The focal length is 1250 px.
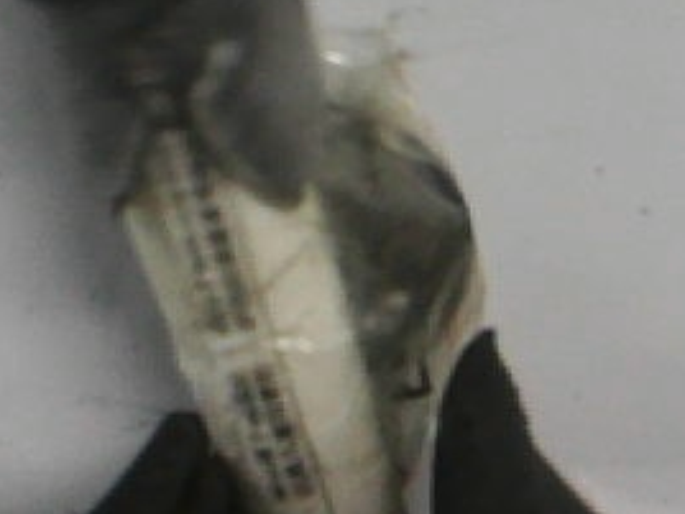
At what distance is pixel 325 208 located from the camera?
4.27 inches

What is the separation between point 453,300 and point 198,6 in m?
0.040

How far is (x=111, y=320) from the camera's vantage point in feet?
0.425

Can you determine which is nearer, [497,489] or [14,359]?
[497,489]

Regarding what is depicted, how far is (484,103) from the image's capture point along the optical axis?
120 mm

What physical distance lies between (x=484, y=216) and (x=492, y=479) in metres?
0.031

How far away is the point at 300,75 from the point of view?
0.105 metres

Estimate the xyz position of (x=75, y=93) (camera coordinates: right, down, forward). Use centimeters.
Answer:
(-2.3, -1.4, 10.9)

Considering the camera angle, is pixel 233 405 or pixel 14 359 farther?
pixel 14 359

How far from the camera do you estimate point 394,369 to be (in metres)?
0.114

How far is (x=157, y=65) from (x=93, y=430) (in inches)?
2.02

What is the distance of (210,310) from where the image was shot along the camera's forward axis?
10.5cm

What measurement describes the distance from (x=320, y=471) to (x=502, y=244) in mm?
31

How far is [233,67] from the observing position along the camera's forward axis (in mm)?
99

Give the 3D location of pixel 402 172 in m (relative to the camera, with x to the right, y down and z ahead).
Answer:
(0.006, -0.008, 0.115)

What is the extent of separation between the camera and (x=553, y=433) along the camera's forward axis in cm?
13.2

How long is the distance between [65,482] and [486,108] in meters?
0.061

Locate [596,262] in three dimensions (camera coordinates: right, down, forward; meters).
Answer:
(0.025, 0.000, 0.126)

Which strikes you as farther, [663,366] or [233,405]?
[663,366]

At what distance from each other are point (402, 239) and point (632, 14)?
0.030 m

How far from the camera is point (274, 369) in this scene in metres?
0.106
